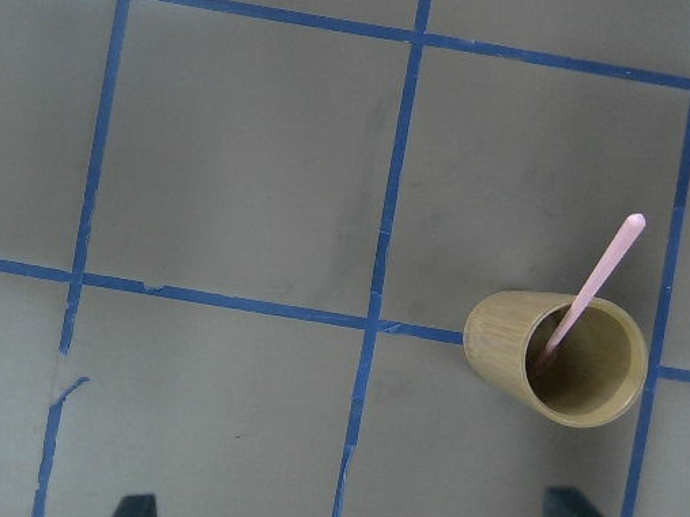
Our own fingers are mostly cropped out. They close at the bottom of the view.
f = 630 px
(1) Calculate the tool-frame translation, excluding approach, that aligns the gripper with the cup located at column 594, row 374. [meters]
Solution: 0.191 meters right, 0.039 meters down
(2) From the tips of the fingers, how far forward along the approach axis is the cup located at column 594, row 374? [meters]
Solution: about 0.280 meters
